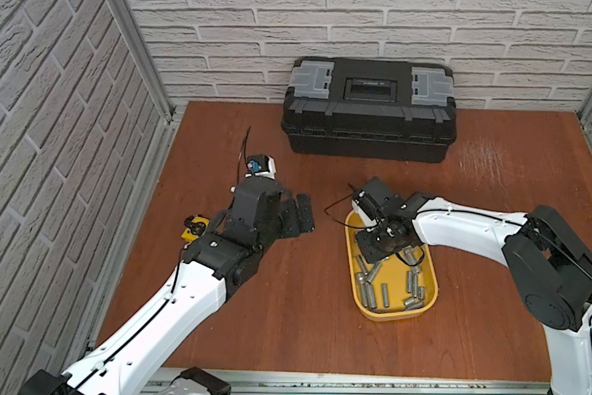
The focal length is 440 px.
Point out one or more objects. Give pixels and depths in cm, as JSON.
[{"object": "yellow plastic tray", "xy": [386, 288], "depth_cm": 90.5}, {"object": "black plastic toolbox", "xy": [341, 108], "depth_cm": 100.5}]
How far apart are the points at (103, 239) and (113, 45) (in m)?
0.441
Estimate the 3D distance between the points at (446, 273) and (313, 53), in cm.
62.4
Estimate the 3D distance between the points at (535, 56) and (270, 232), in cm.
83.8
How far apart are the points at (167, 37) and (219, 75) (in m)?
0.157
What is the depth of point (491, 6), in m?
1.027
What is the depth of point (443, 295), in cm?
90.7
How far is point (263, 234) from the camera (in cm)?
65.3
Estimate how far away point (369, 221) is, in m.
0.791
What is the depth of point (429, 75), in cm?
106.5
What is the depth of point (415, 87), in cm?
104.0
